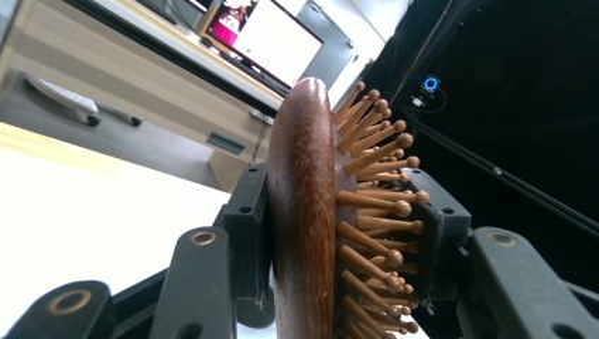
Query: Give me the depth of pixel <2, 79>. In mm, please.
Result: 1114 millimeters
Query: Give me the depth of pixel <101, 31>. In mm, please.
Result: 1148 millimeters
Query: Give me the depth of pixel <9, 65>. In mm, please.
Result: 1095 millimeters
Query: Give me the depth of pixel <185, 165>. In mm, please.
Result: 2023 millimeters
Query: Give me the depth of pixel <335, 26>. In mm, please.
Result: 4930 millimeters
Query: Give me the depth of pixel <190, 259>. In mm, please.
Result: 66 millimeters
